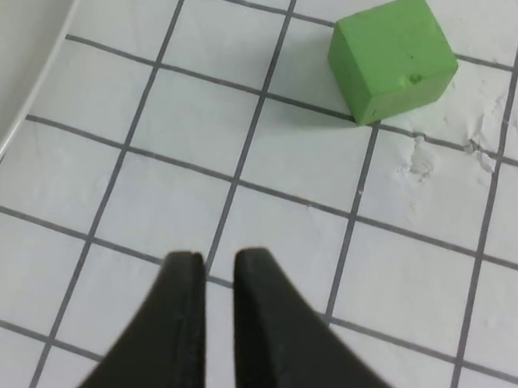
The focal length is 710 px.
Does the green cube near column 391, row 58 surpass 3 centimeters in width? Return a boolean.
True
